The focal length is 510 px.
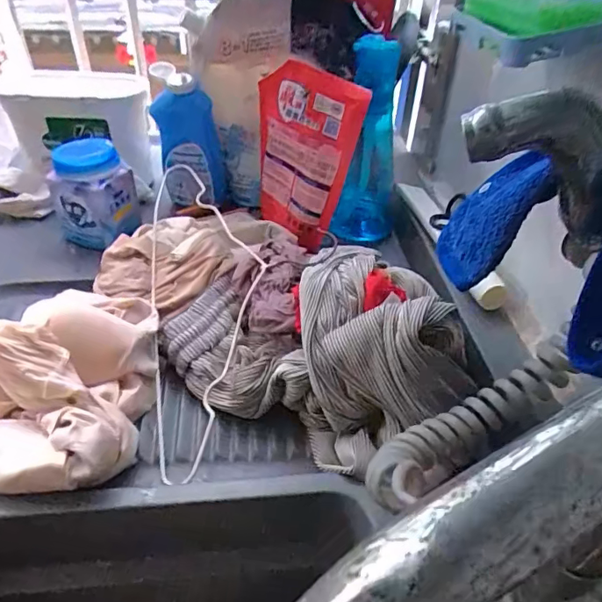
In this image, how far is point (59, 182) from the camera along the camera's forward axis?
2.084 feet

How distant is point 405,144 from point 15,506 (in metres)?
0.722

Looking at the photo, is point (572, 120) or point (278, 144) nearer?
point (572, 120)

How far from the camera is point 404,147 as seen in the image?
839 mm

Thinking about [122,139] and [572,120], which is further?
[122,139]

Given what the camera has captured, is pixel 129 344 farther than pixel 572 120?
Yes

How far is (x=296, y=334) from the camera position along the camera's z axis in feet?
1.613

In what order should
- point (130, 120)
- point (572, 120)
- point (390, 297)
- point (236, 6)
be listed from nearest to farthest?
point (572, 120) < point (390, 297) < point (236, 6) < point (130, 120)

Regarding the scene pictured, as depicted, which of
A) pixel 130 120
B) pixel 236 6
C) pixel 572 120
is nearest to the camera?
pixel 572 120

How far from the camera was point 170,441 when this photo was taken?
0.485 meters

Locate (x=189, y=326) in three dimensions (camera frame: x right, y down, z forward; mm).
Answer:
(-117, 26, 538)

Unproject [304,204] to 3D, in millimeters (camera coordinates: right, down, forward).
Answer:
(5, -119, 632)

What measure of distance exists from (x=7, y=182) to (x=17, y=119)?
0.337 ft

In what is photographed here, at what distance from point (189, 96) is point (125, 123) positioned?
0.142 meters

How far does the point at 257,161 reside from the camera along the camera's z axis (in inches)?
28.64

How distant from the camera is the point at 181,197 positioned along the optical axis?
0.755 m

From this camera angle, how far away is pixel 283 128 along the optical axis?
0.621 meters

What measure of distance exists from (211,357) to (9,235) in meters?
0.376

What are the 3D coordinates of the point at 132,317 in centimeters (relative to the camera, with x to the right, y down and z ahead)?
(-17.5, 1.7, 52.9)

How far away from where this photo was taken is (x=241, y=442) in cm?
48.9

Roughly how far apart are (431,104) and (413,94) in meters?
0.098

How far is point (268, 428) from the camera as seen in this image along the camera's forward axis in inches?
19.50

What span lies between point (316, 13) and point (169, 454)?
20.72 inches
